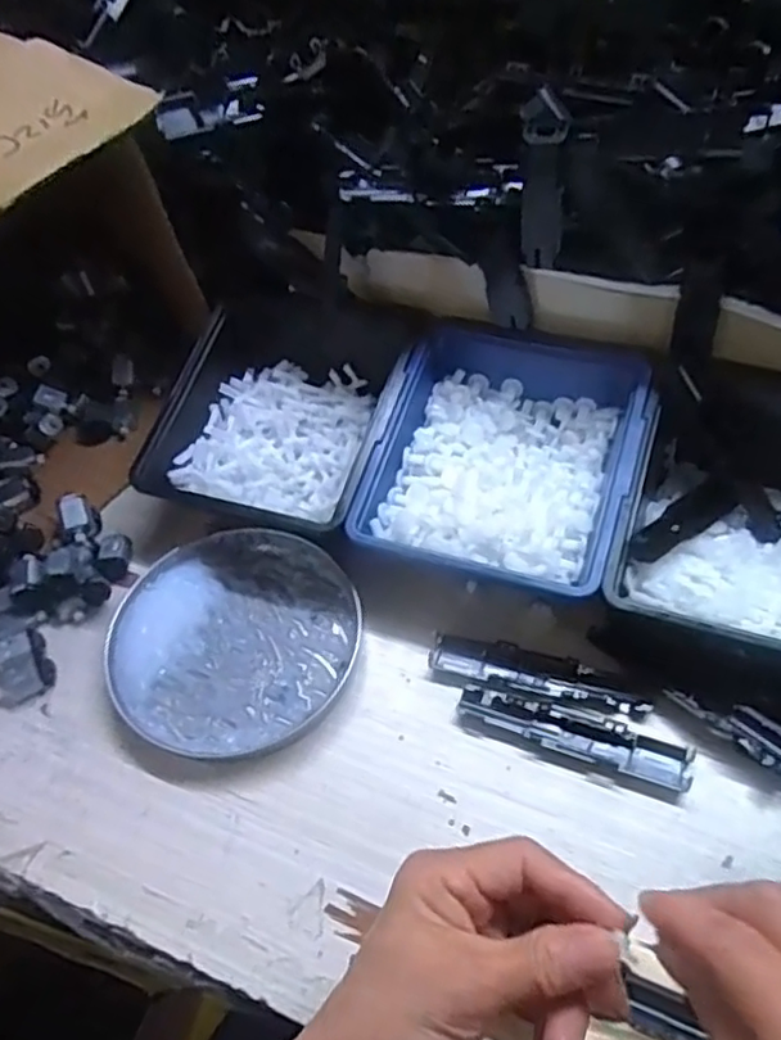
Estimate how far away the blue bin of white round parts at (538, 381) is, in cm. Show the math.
Edges: (374, 424), (631, 491)
Real size ~ 16.4 cm
Size in the image = sqrt((631 - 374)**2 + (491 - 424)**2) = 266 px
Focal length ~ 770 px
Distance from the camera = focal length * real size / size in the image = 770 * 16.4 / 266 = 47.5 cm
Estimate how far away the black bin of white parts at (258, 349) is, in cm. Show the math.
Edges: (356, 301), (263, 524)
Real size ~ 16.2 cm
Size in the image = sqrt((356 - 263)**2 + (524 - 301)**2) = 242 px
Distance from the camera = focal length * real size / size in the image = 770 * 16.2 / 242 = 51.5 cm
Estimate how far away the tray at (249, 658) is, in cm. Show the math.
Edges: (105, 644), (360, 644)
Real size ~ 15.1 cm
Size in the image = 360 - 105 = 255 px
Distance from the camera = focal length * real size / size in the image = 770 * 15.1 / 255 = 45.6 cm
